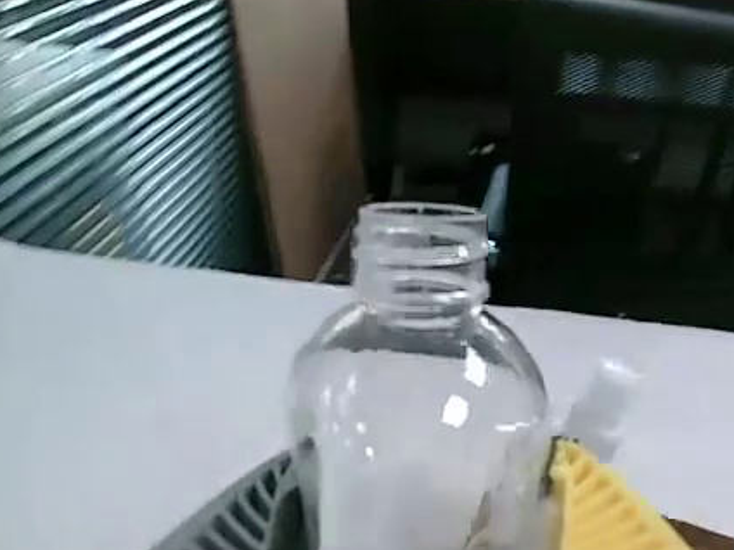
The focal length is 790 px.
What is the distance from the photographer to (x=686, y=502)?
1.240 feet

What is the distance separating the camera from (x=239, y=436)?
1.285 ft

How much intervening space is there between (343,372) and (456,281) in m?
0.021

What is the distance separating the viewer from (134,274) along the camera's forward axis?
1.566 ft

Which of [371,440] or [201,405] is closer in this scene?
[371,440]

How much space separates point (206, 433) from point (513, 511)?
30.0cm

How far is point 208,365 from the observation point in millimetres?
426

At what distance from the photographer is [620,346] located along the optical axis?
458 mm

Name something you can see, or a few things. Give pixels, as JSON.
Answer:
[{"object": "dark chair", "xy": [717, 142]}]

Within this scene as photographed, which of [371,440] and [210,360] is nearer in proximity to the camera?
[371,440]

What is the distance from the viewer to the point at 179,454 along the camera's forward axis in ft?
1.253

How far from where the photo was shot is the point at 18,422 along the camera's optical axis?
0.390 meters

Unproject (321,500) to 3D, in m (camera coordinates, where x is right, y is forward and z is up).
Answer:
(-0.007, 0.112, -0.032)

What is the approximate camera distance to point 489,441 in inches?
4.43

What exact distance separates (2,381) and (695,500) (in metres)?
0.353

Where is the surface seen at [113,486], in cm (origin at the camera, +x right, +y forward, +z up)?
(-11.7, 36.6, -9.8)

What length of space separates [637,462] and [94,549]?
0.860ft
